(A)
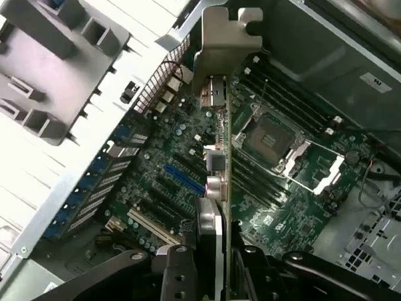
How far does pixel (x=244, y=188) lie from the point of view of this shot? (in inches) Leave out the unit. 14.9
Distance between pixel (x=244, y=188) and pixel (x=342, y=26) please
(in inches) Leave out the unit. 9.0
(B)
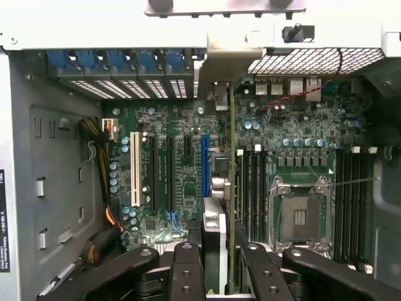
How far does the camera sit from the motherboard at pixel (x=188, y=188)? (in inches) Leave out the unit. 11.7
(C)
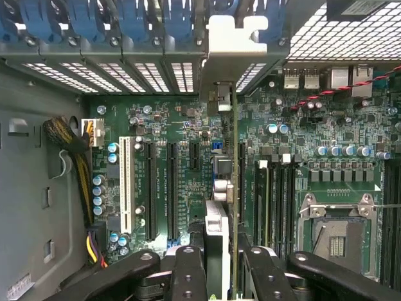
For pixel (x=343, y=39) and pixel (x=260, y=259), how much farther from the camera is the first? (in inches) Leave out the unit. 2.4
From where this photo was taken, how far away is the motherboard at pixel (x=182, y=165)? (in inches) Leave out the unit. 9.2
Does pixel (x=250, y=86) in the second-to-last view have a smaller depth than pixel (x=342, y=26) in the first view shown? No
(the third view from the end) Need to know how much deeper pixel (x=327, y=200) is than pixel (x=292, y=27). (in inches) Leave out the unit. 4.4
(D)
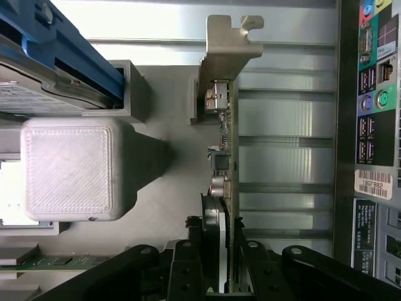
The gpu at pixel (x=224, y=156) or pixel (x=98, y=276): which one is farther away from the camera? gpu at pixel (x=224, y=156)
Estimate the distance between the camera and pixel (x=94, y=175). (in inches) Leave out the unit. 2.6
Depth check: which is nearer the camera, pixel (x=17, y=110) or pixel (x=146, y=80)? pixel (x=17, y=110)
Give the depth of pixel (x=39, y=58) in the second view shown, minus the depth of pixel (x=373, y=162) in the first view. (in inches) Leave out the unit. -8.6
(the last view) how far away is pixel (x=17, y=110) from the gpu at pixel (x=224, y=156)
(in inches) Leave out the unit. 5.8
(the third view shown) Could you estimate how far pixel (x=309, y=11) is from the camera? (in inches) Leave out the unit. 4.8
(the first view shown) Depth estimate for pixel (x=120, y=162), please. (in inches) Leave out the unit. 12.0
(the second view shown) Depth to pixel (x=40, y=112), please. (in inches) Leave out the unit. 6.9
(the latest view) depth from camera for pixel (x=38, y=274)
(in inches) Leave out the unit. 8.2
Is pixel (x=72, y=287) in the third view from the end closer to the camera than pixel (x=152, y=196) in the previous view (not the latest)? Yes
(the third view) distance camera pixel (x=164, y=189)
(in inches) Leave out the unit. 9.2
